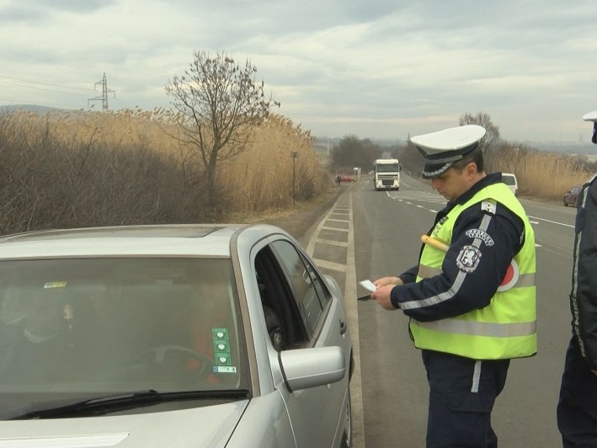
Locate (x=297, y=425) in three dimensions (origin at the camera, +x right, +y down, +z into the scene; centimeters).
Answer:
(0, 73, 217)

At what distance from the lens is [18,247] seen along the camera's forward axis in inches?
103

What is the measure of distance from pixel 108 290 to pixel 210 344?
484 millimetres

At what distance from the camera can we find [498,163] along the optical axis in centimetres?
5408

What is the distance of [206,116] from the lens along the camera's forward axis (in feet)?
68.7

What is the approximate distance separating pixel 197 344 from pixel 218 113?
1923cm

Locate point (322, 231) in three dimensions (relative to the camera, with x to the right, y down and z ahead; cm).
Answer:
(71, 22, 1801)

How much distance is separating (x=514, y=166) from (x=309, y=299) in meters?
50.1

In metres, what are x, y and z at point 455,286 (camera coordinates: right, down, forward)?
(0.64, 0.26, 2.44)

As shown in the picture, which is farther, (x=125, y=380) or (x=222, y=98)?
(x=222, y=98)

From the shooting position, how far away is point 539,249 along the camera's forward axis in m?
13.2

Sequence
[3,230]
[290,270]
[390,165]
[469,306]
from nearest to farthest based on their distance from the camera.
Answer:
[469,306], [290,270], [3,230], [390,165]

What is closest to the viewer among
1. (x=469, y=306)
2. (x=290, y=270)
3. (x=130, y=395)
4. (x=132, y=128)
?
(x=130, y=395)

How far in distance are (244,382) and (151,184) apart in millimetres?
11426

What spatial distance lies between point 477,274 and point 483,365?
0.44m

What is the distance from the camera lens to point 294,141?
3313cm

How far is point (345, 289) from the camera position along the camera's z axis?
29.4 ft

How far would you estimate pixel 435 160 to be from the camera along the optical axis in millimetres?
2663

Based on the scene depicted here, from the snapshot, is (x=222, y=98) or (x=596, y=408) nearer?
(x=596, y=408)

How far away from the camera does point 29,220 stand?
25.4 feet

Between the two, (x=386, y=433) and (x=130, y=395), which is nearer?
(x=130, y=395)

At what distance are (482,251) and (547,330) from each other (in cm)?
472

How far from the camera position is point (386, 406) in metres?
4.58
